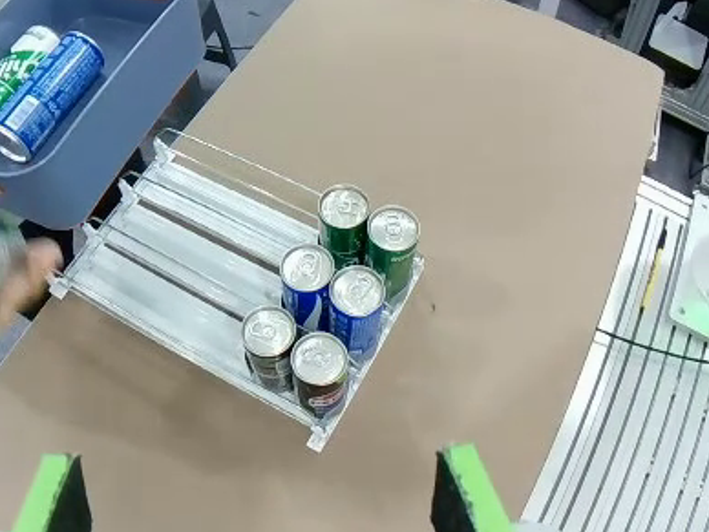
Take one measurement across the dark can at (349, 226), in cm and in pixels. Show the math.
Physical span ≈ 4.5 cm
Opposite edges: (320, 226), (366, 226)
Span in the image = 366 - 320 = 46 px
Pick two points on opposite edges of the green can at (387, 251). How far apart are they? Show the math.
Physical span ≈ 4.4 cm
Opposite edges: (368, 250), (414, 253)
Span in the image = √((414 - 368)² + (253 - 250)²) = 46 px
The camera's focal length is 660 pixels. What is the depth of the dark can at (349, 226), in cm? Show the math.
Depth = focal length × physical span / span in the image = 660 × 4.5 / 46 = 64.6 cm
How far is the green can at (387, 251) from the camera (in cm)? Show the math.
Depth = focal length × physical span / span in the image = 660 × 4.4 / 46 = 63.1 cm
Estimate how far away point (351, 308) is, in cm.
59.0
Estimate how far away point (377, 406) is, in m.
0.69
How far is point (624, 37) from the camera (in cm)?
176.1
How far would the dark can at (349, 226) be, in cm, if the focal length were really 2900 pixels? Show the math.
Depth = focal length × physical span / span in the image = 2900 × 4.5 / 46 = 283.7 cm
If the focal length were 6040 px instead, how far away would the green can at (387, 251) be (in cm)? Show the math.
Depth = focal length × physical span / span in the image = 6040 × 4.4 / 46 = 577.7 cm
